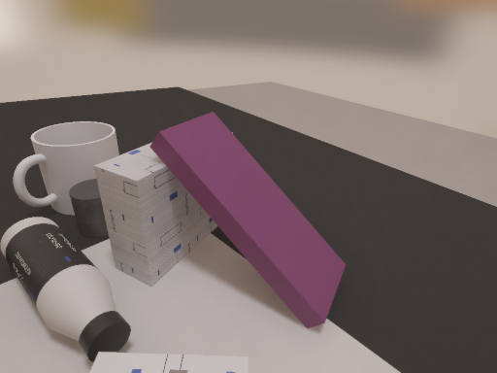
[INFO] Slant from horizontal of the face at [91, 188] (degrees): 0°
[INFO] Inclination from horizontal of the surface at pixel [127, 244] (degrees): 90°
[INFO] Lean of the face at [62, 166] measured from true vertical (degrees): 0°
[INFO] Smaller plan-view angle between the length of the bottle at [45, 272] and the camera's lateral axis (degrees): 41°
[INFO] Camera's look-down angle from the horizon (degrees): 29°
